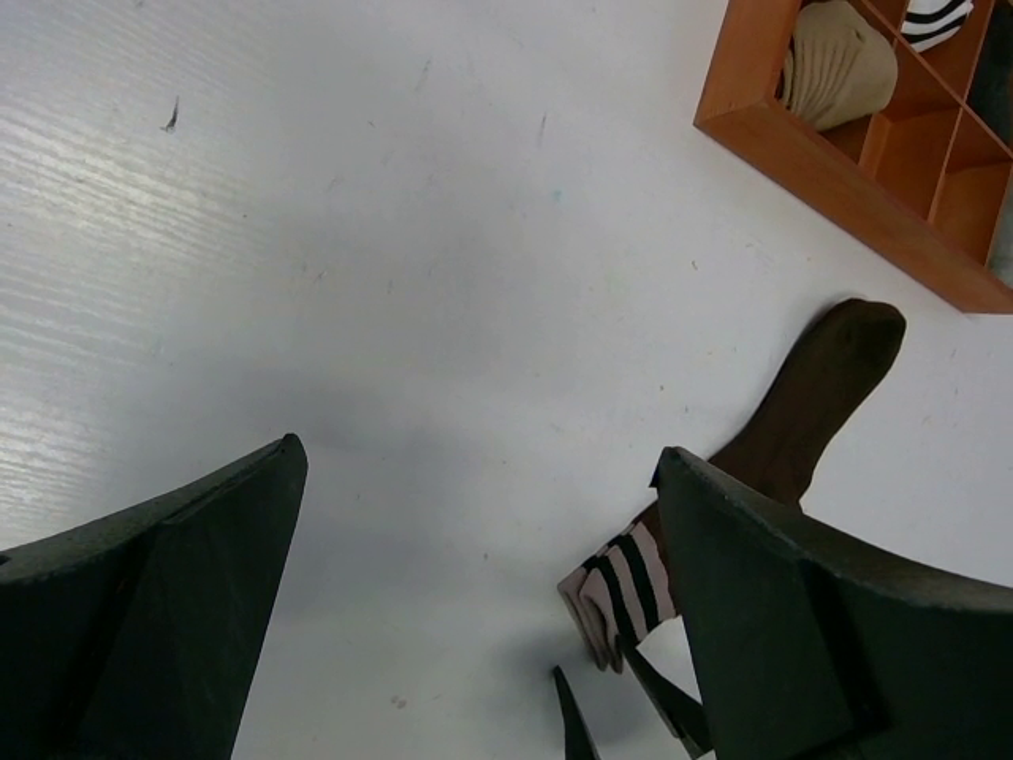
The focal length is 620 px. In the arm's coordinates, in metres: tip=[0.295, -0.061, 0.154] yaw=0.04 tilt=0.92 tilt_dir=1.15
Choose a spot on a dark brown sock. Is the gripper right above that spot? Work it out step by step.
Dark brown sock: at (846, 352)
Where the gripper would land: (327, 396)
Gap right in the image ≈ 0.355 m
Gap up in the image ≈ 0.018 m
Image right, in the arm's axes = (cos(yaw), sin(yaw)) = (cos(0.04), sin(0.04)) = (0.999, 0.040)
Image up, in the arm's axes = (-sin(yaw), cos(yaw)) = (-0.040, 0.999)
Move = gap right × image right + gap up × image up = 0.355 × (0.999, 0.040) + 0.018 × (-0.040, 0.999) = (0.354, 0.032) m
New position = tip + move = (0.295, -0.061) + (0.354, 0.032) = (0.649, -0.029) m
Length of the move = √(0.354² + 0.032²) = 0.355 m
Lined up (within 0.02 m)? 0.355 ≥ 0.02, so no
